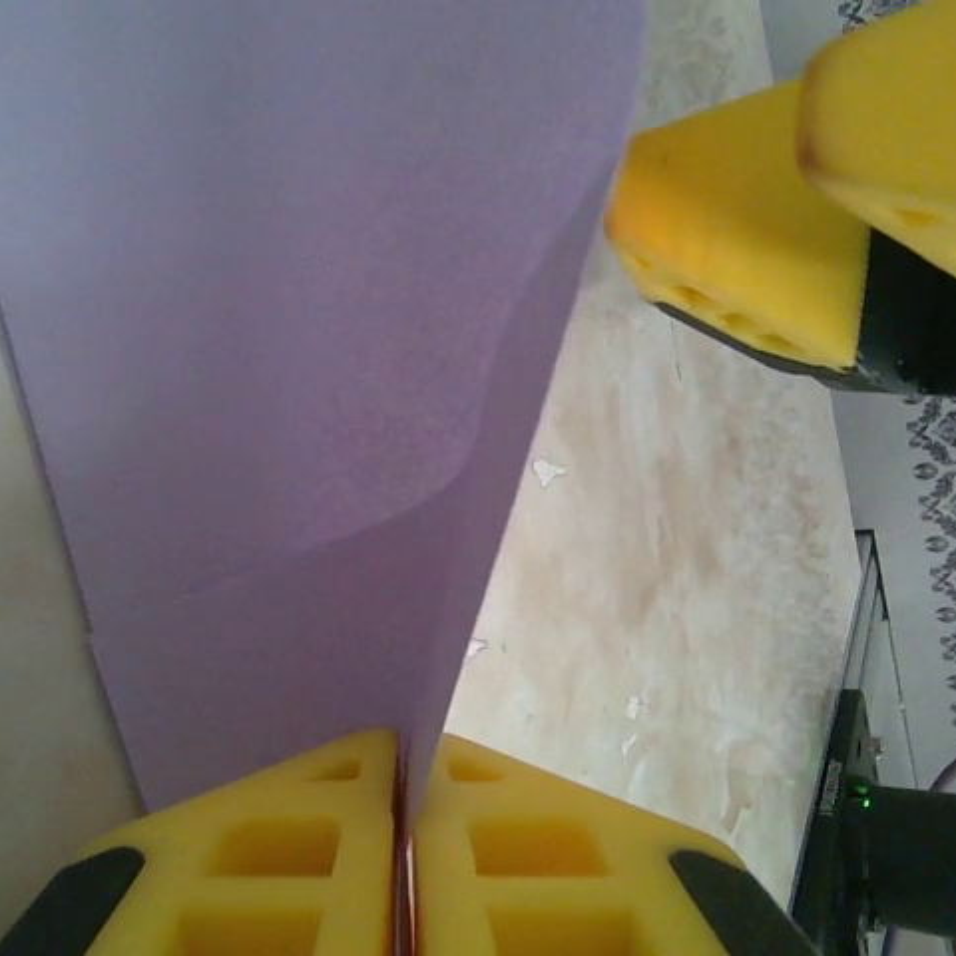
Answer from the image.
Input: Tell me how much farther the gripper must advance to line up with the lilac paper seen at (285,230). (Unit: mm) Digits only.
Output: 28
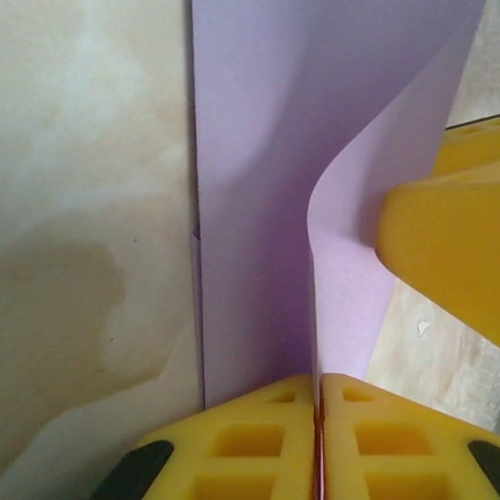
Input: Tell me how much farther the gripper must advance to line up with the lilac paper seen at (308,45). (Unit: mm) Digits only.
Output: 27
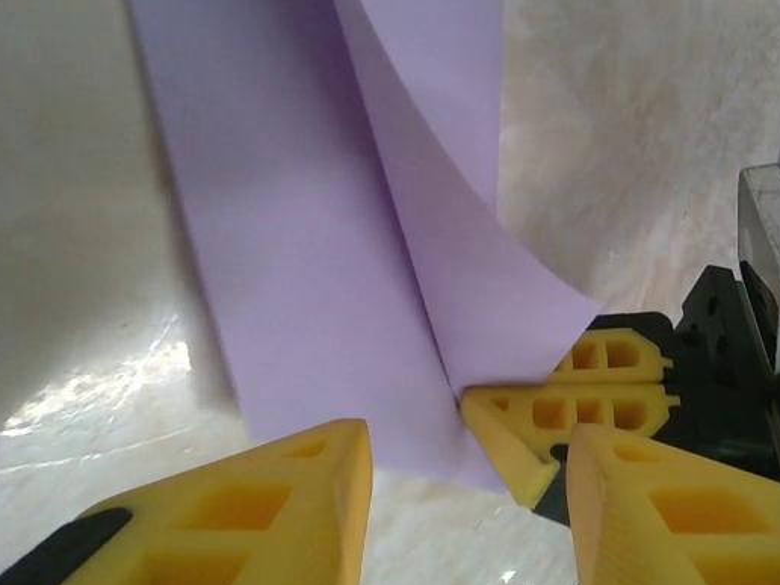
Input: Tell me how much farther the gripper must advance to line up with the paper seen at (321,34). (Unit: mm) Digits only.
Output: 57
